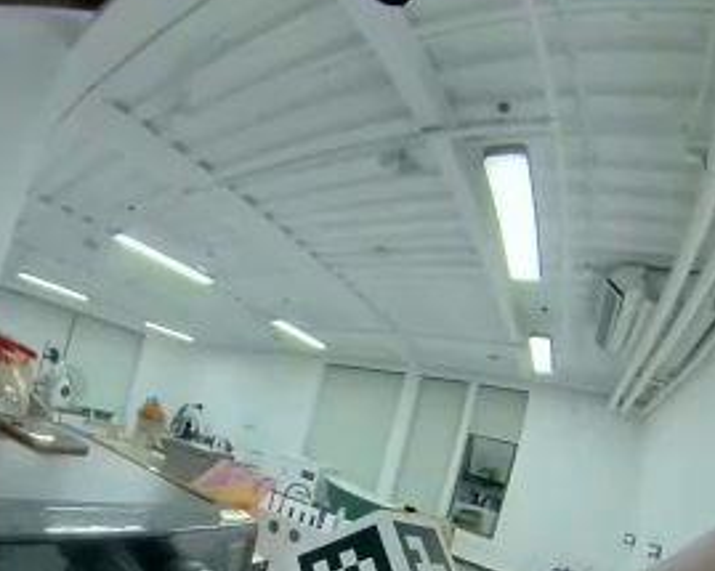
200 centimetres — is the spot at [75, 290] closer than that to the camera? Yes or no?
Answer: No.
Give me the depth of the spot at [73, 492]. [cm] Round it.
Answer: 24 centimetres.
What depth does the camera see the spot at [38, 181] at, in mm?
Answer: 3136 millimetres.
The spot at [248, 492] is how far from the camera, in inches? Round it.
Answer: 99 inches.
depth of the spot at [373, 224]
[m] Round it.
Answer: 3.41 metres.
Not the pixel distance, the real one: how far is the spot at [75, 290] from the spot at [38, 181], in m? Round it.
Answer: 2.01 metres.
